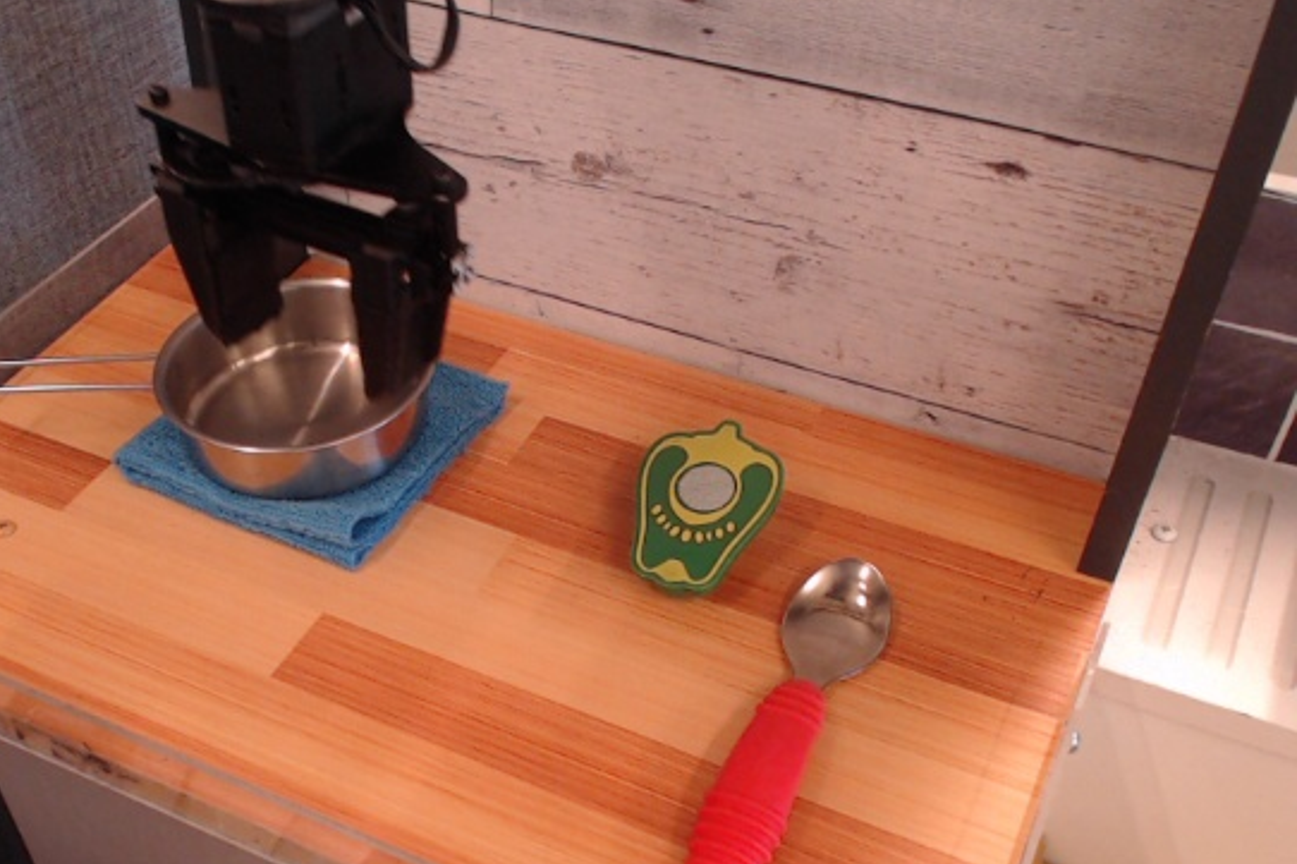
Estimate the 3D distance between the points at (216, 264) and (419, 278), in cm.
6.8
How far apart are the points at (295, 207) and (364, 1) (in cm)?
5.7
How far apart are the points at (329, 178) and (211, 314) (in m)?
0.074
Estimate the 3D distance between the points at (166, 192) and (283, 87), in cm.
6.0
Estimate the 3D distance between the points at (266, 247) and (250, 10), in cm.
9.8
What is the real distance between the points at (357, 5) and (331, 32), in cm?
1.1
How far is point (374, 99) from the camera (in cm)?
37.1
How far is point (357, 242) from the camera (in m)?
0.376
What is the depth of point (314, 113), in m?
0.352
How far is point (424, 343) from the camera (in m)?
0.404
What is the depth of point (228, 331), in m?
0.419
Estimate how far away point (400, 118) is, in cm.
38.0
